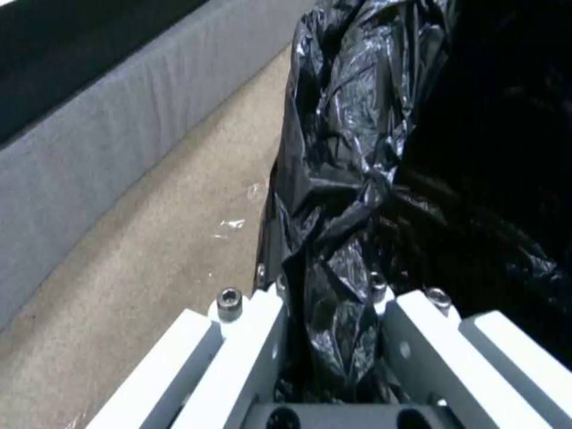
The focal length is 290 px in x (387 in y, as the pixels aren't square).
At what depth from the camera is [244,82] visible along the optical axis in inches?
28.50

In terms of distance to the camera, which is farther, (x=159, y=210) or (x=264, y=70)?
(x=264, y=70)

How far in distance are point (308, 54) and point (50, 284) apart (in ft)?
1.607

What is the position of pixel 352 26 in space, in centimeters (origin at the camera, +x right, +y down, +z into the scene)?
(2.8, -5.8, 12.0)

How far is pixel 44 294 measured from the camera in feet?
1.379

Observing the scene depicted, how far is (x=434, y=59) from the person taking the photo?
0.384 ft

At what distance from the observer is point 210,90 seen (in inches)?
24.10

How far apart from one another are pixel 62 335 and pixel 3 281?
0.300ft

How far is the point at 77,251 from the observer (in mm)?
460

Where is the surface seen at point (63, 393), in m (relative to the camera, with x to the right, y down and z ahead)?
(-0.285, 0.173, 0.368)

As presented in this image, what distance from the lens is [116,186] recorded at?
47.4cm

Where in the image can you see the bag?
[339, 179]

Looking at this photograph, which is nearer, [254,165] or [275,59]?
[254,165]

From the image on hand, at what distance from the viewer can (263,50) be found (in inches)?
28.97

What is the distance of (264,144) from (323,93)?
53.9 centimetres

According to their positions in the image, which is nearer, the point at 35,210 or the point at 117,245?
the point at 35,210

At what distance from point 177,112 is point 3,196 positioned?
0.283 m

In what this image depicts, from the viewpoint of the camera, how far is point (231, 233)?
0.527 m
